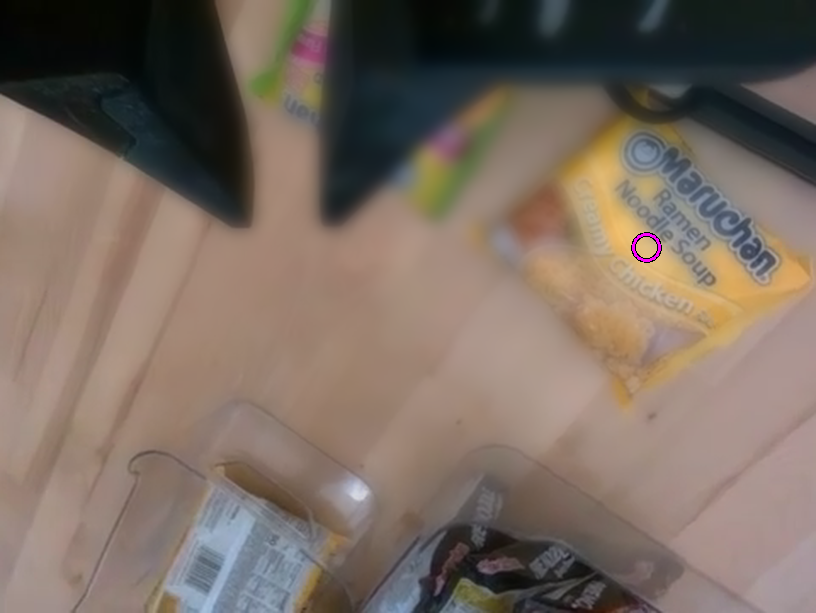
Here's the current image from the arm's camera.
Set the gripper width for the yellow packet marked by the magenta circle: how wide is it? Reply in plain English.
It's about 129 millimeters across.
